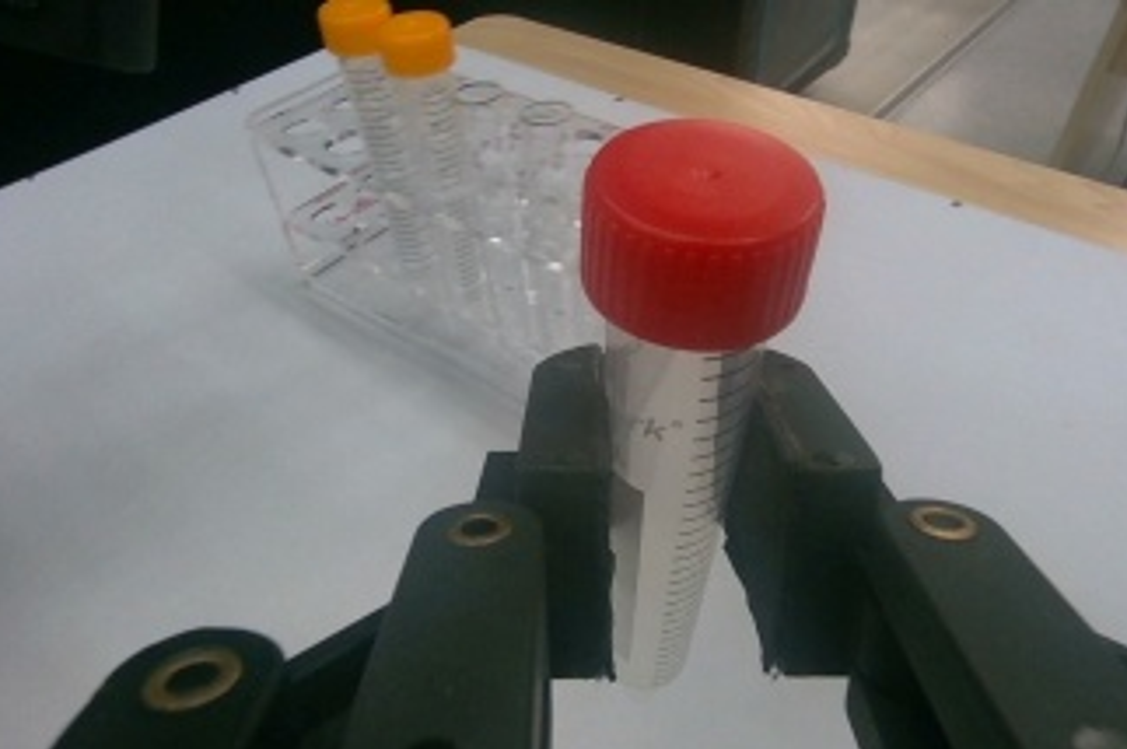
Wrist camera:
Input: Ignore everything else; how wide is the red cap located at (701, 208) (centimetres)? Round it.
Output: Approximately 2 centimetres.
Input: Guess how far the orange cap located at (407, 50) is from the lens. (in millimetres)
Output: It's about 211 millimetres away.
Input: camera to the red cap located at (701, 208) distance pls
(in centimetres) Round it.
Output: Looks like 6 centimetres.
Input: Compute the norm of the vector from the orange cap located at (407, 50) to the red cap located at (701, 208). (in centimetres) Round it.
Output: 18 centimetres or so.
